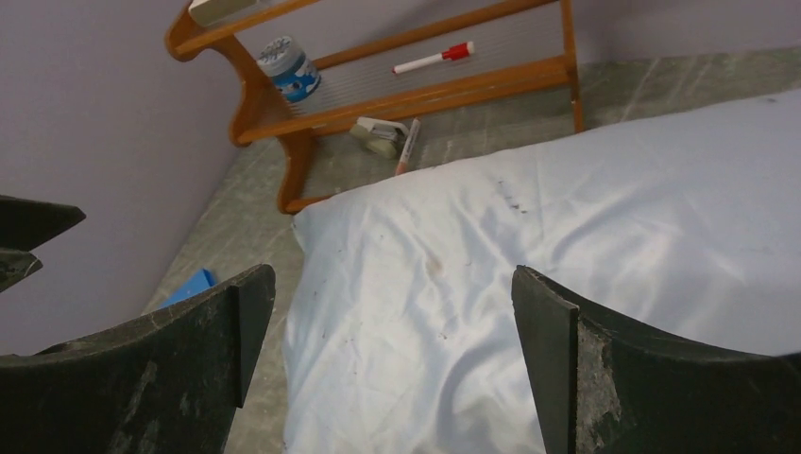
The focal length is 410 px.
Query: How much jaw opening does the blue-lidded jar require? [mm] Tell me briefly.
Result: About 61 mm.
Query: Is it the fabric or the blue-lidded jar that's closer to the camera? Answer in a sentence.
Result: The fabric is closer.
